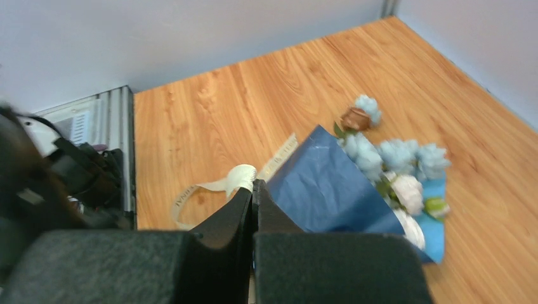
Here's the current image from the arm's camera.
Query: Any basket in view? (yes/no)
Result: no
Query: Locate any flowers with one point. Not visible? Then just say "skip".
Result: (400, 158)
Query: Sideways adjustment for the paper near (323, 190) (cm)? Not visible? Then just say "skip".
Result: right: 7.5 centimetres
